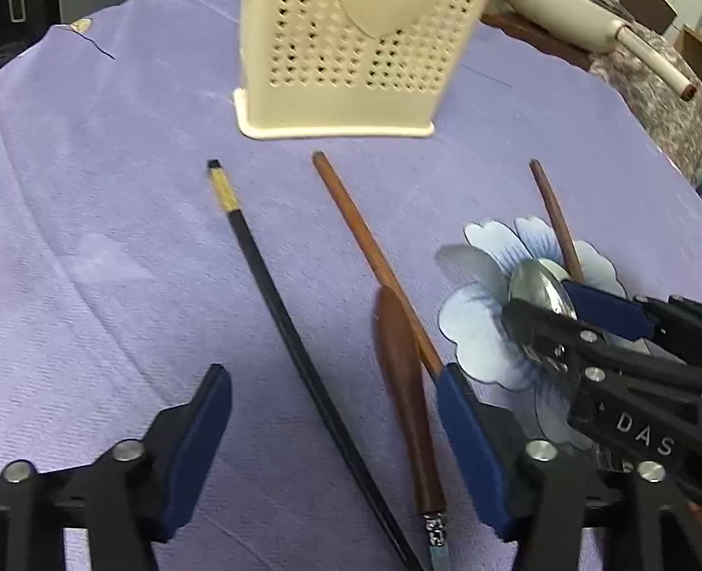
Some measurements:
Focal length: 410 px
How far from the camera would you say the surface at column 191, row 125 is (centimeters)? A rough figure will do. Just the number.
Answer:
22
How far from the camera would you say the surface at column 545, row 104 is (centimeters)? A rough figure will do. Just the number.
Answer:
35
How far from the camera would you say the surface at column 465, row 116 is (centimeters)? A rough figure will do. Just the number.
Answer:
29
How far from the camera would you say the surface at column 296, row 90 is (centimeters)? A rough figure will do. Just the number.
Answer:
21
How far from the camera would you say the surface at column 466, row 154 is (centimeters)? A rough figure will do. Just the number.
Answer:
26
